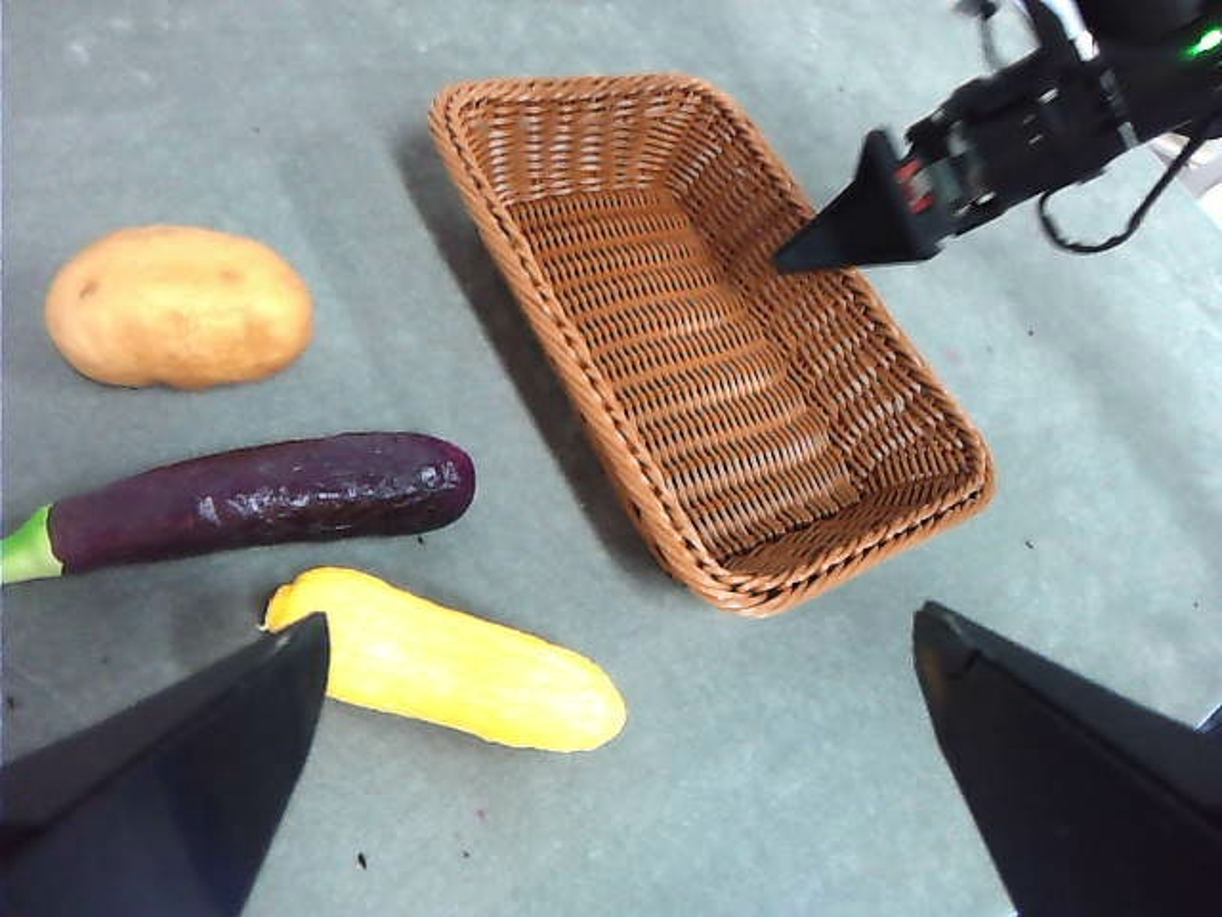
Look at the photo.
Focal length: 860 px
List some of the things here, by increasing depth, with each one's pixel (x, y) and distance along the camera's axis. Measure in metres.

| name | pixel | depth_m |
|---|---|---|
| yellow squash | [396, 650] | 0.299 |
| brown potato | [186, 308] | 0.325 |
| purple eggplant | [380, 482] | 0.333 |
| brown wicker basket | [772, 438] | 0.461 |

